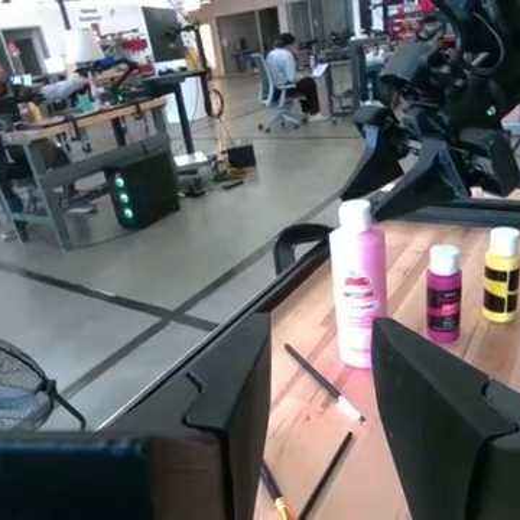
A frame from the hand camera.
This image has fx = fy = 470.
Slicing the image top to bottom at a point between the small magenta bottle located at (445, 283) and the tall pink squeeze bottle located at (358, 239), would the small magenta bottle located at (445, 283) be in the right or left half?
Right
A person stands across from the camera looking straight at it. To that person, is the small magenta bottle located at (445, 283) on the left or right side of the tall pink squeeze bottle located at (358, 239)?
Left
